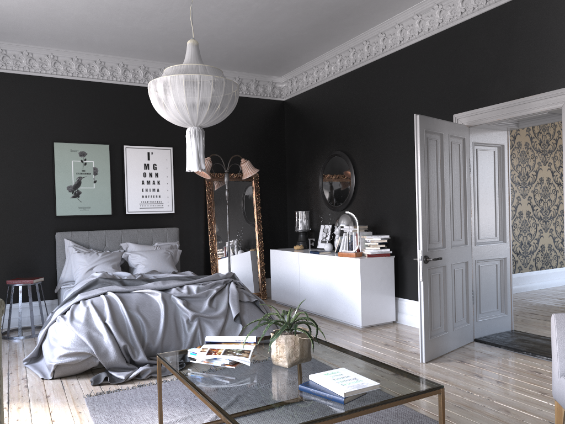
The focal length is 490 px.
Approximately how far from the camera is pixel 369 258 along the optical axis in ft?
20.1

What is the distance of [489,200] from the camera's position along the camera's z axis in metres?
5.64

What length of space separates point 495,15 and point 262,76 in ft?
14.4

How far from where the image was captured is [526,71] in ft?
15.6

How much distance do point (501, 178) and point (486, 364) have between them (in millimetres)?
2244

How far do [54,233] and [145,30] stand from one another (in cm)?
313

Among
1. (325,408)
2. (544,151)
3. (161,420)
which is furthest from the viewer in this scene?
(544,151)

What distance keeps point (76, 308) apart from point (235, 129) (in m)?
4.47

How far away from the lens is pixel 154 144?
7.75m

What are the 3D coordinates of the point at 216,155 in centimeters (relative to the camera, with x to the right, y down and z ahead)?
(-111, -111, 826)

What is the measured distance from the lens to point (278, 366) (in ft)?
9.46

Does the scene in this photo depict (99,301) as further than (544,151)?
No

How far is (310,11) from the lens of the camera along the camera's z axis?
5924mm

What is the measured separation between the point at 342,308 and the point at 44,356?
352cm

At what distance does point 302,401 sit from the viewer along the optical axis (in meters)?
2.33

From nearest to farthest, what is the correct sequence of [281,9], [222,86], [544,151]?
[222,86] → [281,9] → [544,151]

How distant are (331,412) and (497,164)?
14.6 feet

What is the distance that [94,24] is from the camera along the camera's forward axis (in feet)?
20.1

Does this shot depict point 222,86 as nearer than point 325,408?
No

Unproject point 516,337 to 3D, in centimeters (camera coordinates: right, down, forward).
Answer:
(258, 128, 541)

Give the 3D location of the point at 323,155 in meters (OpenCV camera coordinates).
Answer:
(0.65, -1.06, 7.86)

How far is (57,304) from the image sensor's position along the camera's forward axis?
23.1 feet
